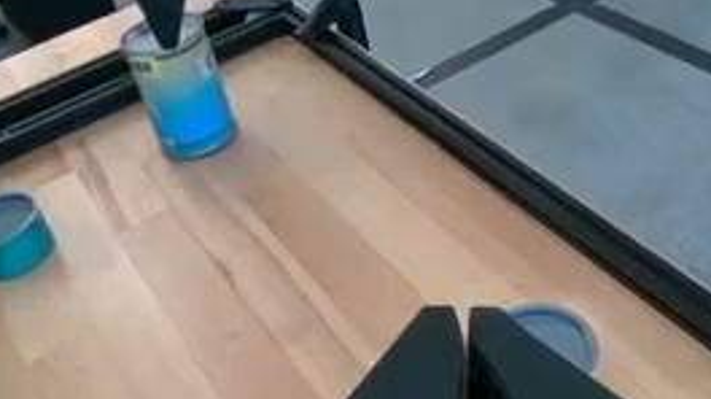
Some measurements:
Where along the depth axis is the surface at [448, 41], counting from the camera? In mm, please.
The camera is 2480mm from the surface at [448, 41].
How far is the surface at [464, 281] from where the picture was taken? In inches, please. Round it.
About 22in from the camera.
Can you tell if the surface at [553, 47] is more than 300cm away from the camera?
no
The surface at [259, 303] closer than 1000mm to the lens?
yes
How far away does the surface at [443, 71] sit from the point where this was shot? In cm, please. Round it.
The surface at [443, 71] sits about 236cm away.
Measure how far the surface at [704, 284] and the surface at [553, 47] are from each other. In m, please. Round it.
Around 1.94m, point to point.
